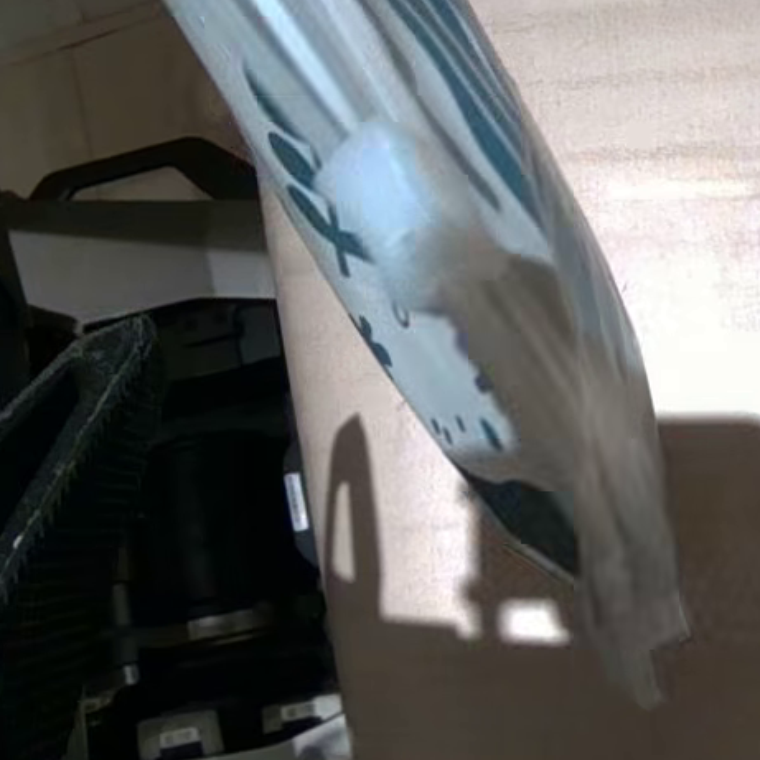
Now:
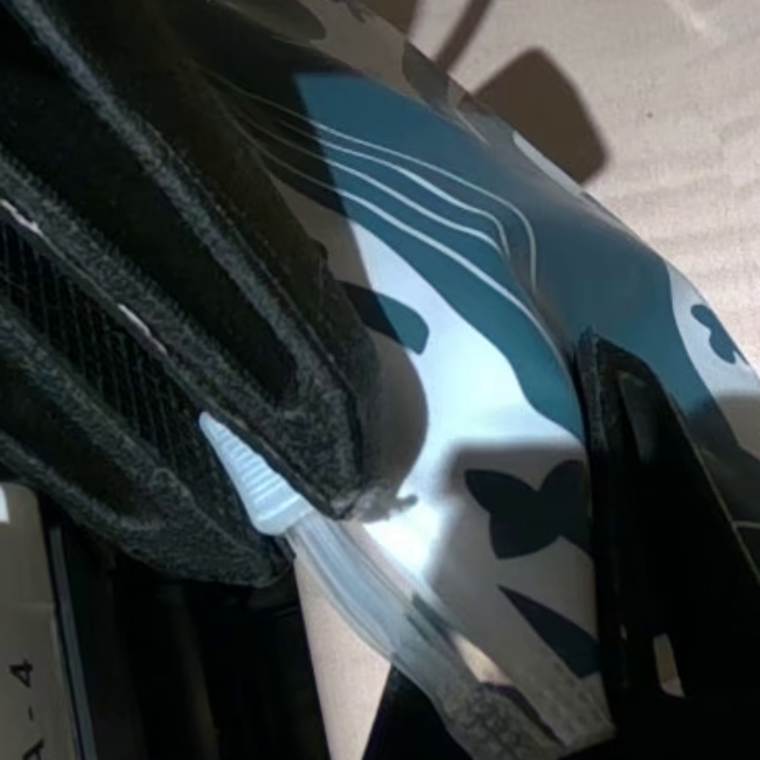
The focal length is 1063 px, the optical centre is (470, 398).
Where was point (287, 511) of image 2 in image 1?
moved
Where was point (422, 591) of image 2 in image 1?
moved
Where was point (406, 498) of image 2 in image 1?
moved
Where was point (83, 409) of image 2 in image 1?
on the gripper
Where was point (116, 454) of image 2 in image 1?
on the gripper
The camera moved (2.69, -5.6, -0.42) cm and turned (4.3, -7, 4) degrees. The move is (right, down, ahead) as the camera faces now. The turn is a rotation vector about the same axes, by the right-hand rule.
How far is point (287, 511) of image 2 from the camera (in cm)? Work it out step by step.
Same point in image 1: it moved, so can't triangulate
Depth by eye ≈ 8.1 cm
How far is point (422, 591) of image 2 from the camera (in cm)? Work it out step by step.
Same point in image 1: it moved, so can't triangulate
Depth by eye ≈ 7.7 cm
